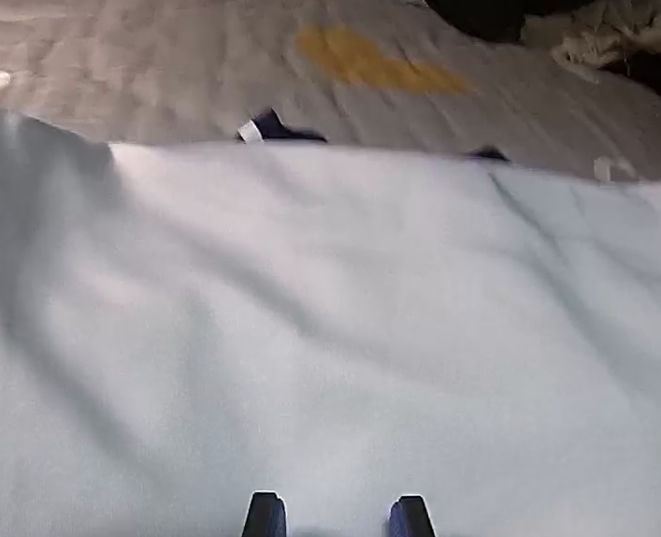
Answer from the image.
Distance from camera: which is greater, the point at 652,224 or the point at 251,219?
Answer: I'd go with the point at 652,224.
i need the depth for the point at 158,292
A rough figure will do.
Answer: Maybe 6 inches.
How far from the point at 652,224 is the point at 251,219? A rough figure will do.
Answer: I get 8 inches.
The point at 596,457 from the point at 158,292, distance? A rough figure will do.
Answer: Roughly 5 inches in a straight line.
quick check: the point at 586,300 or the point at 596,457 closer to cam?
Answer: Pretty sure it's the point at 596,457.
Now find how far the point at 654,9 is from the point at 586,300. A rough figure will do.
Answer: It comes to 29 inches.
